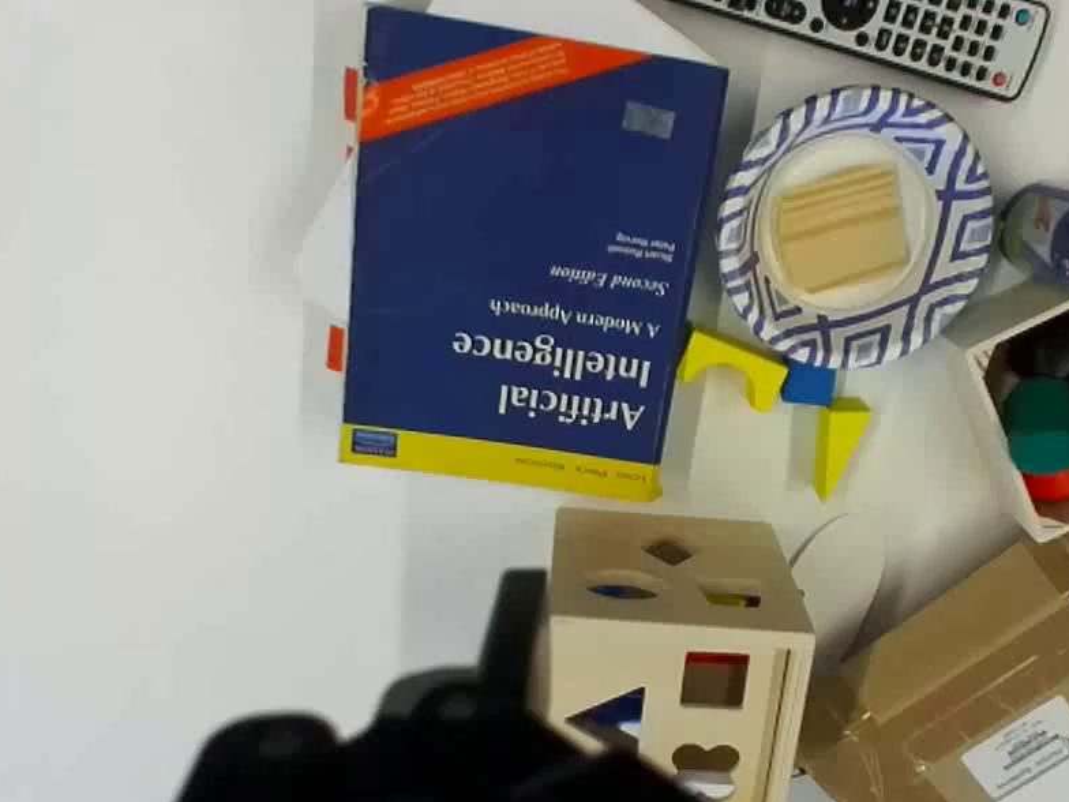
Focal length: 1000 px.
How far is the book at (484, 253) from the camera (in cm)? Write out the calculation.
Real size ≈ 17.9 cm
Edge pixels: (355, 233), (690, 287)
Size in pixels = √((690 - 355)² + (287 - 233)²) = 339 px
Depth = focal length × real size / size in pixels = 1000 × 17.9 / 339 = 52.8 cm
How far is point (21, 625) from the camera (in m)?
0.648
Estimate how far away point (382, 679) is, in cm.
67.5
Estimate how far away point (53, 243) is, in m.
0.559
